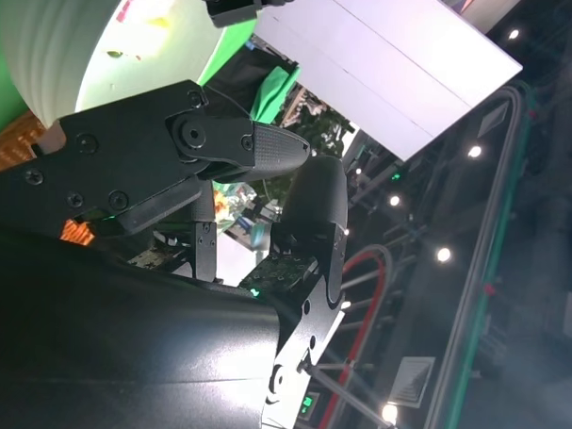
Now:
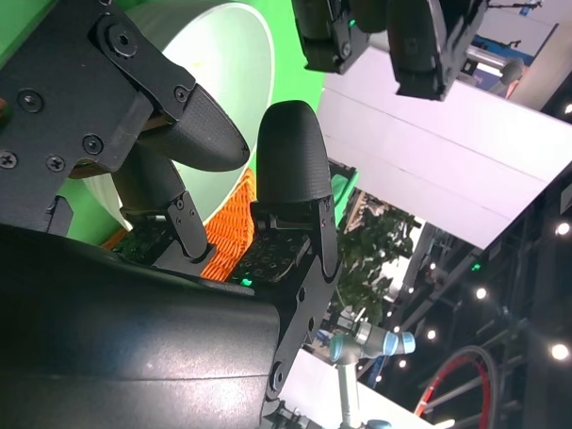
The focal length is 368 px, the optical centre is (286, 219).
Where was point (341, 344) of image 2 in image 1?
[262, 232]
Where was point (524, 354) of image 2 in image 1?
[416, 255]
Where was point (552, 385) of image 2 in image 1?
[431, 279]
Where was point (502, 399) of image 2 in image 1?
[391, 288]
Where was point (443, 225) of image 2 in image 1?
[374, 135]
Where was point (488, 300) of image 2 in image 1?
[399, 207]
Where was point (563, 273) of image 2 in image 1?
[465, 191]
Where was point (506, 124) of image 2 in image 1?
[451, 42]
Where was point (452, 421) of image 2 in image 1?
[349, 303]
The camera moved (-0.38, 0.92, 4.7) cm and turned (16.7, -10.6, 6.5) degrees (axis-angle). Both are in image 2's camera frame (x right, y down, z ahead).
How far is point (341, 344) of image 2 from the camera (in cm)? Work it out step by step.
Match in image 1: (262, 232)
Lens distortion: small
With the camera's turn undone = (262, 232) rotated by (-16.7, 10.6, -6.5) degrees = (339, 343)
Parallax in x = 339 - 341 = -2 px, too small to triangulate
Depth by eye ≈ 148.1 cm
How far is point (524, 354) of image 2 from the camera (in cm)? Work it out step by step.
Match in image 1: (416, 255)
Lens distortion: small
With the camera's turn undone = (416, 255) rotated by (-16.7, 10.6, -6.5) degrees = (523, 357)
Parallax in y = 357 - 354 = 3 px, too small to triangulate
Depth by eye ≈ 379.9 cm
